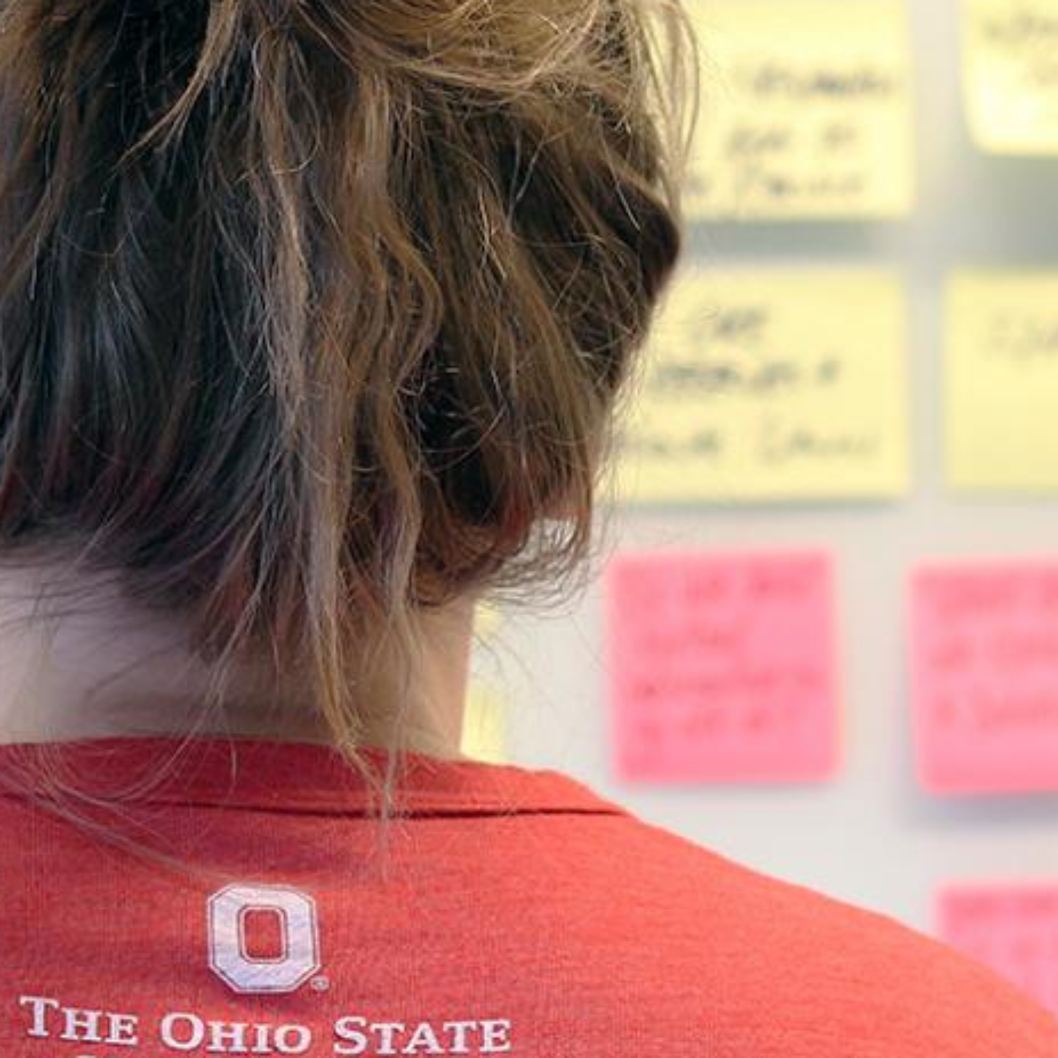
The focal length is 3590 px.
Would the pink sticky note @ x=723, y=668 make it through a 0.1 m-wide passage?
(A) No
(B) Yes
(B)
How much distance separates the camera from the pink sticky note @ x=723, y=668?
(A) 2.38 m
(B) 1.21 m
(B)
